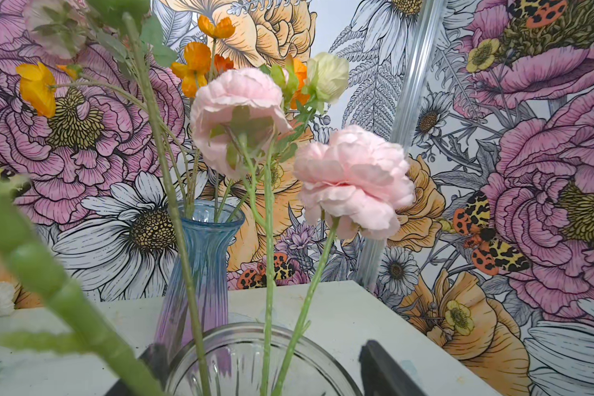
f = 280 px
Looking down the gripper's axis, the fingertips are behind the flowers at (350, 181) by 9.5 centimetres.
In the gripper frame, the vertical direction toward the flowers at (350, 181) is up.
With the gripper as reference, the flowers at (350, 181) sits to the right.
